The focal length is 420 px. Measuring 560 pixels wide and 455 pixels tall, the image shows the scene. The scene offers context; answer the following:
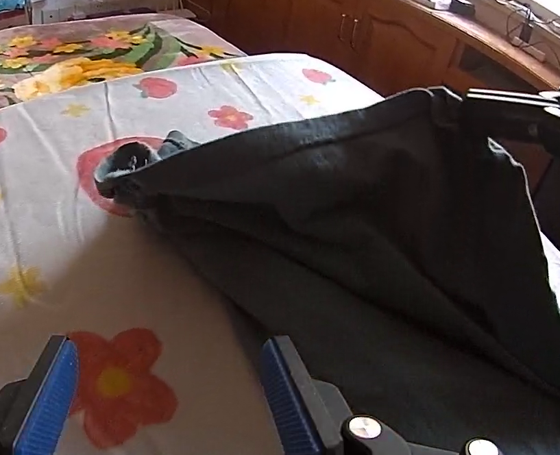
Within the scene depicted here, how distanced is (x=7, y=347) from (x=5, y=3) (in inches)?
73.10

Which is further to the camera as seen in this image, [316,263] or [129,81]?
[129,81]

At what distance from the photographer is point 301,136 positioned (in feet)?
0.662

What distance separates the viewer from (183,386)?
0.163m

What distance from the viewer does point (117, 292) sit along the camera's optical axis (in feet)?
0.609

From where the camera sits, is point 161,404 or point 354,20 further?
point 354,20

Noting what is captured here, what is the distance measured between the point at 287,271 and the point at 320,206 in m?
0.035

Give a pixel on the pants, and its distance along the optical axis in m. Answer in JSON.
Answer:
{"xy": [351, 222], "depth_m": 0.208}

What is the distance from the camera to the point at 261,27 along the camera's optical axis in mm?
1690

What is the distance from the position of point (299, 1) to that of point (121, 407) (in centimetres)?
164.0

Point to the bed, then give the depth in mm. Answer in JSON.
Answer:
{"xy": [57, 236], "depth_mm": 198}

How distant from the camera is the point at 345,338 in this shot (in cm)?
19.2

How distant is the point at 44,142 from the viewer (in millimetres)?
248

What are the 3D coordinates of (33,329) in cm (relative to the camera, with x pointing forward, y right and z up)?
(15.9, -10.5, -4.5)

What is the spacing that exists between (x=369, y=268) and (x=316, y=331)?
42 mm

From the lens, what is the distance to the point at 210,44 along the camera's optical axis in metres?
1.155

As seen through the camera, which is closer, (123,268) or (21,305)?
(21,305)

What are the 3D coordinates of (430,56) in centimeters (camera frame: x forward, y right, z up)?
(120.5, 49.6, 52.2)

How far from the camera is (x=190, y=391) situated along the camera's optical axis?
6.38 inches
